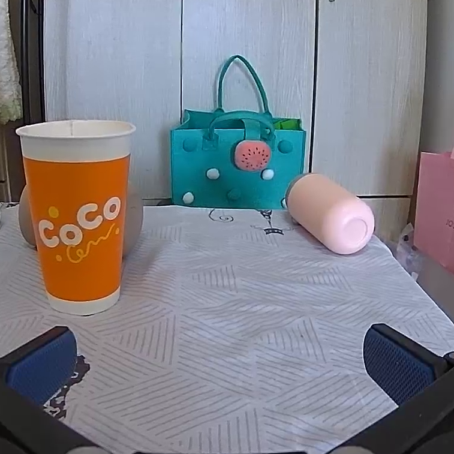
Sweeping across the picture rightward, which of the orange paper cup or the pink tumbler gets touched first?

The orange paper cup

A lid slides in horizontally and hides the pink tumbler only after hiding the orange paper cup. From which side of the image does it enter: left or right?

Left

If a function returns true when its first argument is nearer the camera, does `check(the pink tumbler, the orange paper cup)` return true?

No

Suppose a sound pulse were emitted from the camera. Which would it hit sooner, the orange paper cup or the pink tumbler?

The orange paper cup

